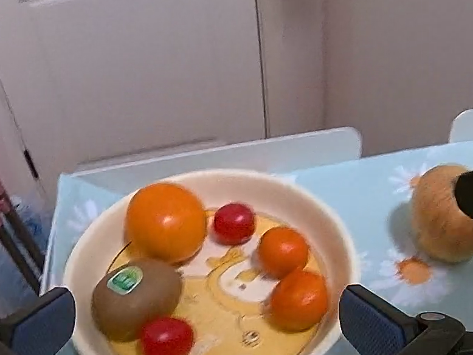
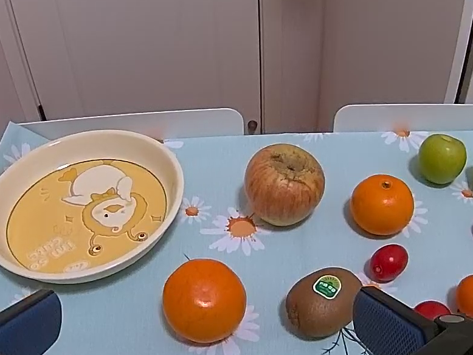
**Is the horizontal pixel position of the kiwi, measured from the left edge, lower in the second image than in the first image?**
no

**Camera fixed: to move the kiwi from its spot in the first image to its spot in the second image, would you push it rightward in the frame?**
yes

